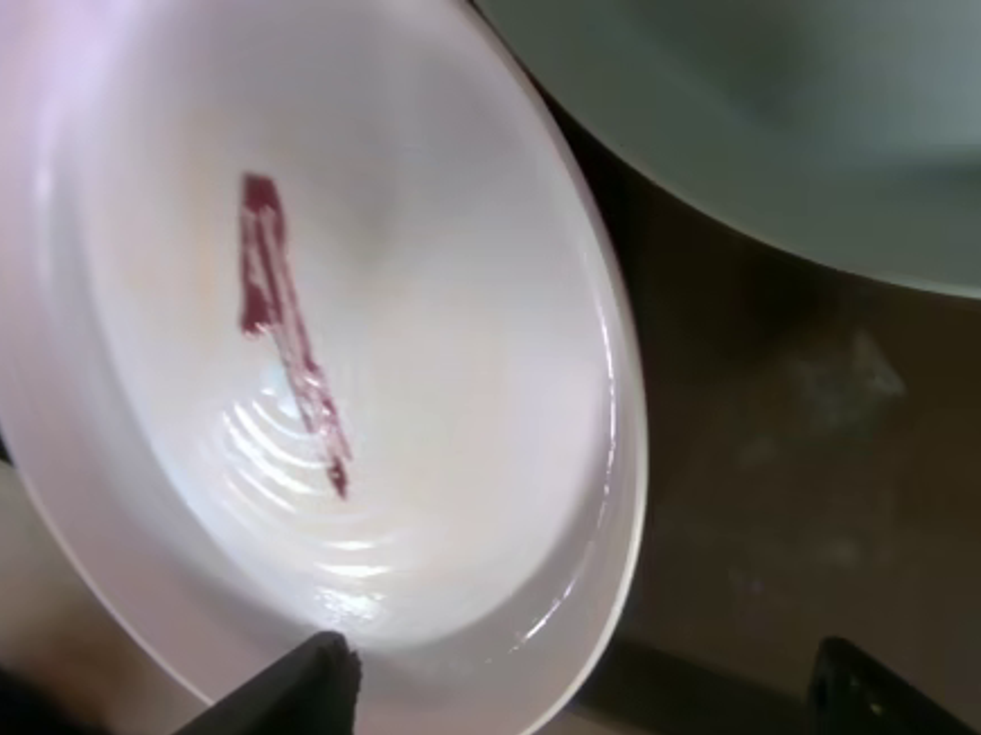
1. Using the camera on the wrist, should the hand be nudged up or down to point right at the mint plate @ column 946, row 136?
up
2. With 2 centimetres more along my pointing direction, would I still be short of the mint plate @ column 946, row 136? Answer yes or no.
yes
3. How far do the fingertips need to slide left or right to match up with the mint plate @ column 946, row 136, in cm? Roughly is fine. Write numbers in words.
five centimetres to the right
